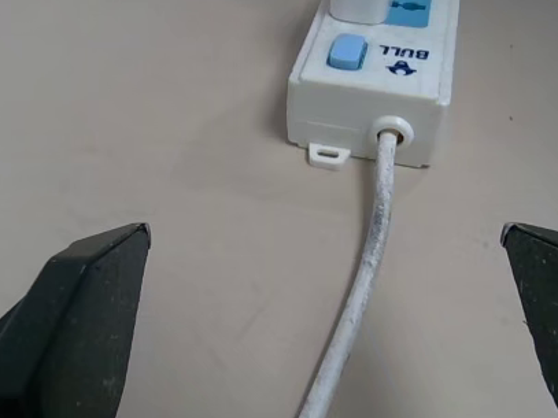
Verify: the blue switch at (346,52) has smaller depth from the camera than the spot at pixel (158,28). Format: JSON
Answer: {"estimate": true}
